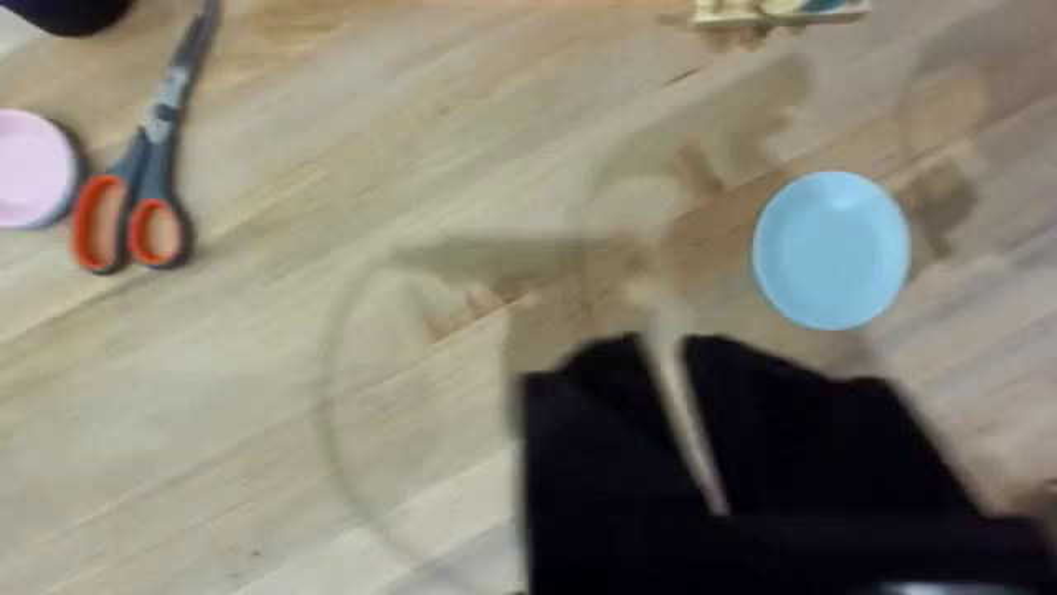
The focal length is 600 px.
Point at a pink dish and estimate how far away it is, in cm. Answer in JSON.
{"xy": [33, 169], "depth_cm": 41.3}
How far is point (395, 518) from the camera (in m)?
0.427
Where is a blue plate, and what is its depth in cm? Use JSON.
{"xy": [833, 248], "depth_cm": 43.8}
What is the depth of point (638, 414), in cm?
15.3
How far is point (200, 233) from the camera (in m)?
0.425
